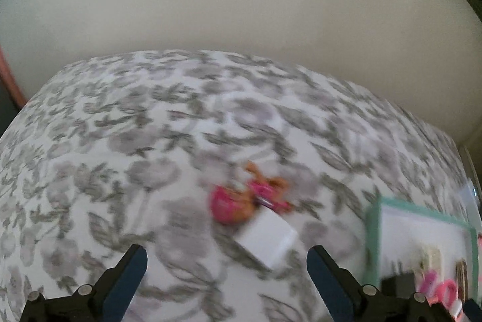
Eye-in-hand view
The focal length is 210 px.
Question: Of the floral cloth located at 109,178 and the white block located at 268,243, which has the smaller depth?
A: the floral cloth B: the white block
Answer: B

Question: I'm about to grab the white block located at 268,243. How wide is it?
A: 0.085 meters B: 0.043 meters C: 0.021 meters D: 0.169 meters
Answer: B

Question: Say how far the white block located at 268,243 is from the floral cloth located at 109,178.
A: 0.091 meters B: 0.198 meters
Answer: B

